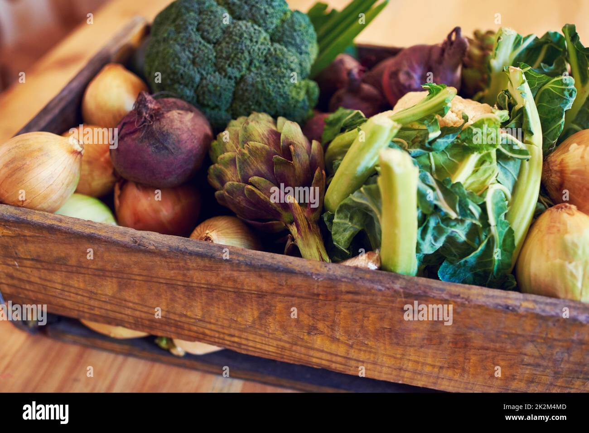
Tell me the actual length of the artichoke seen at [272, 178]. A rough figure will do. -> 130 mm
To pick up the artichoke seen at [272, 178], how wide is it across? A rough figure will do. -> 85 mm
